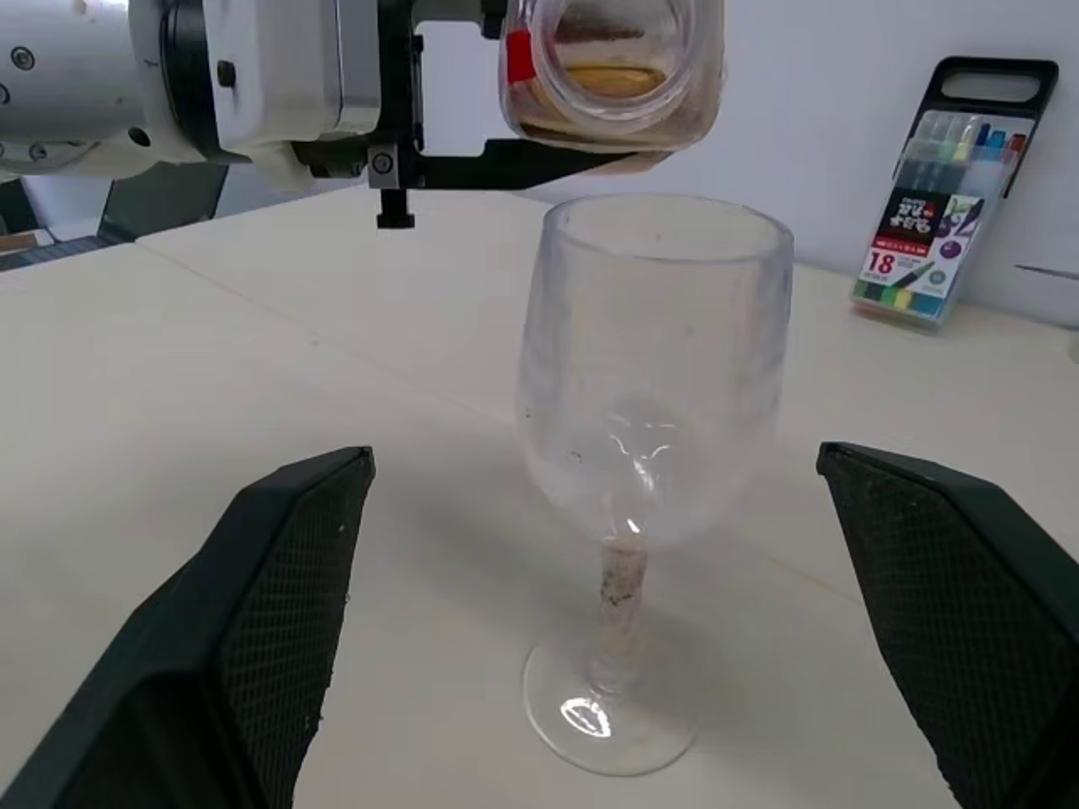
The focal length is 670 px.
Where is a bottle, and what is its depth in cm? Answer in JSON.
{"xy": [661, 91], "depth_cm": 17.2}
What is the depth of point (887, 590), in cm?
8.4
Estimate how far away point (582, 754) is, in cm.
22.0
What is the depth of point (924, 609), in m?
0.076
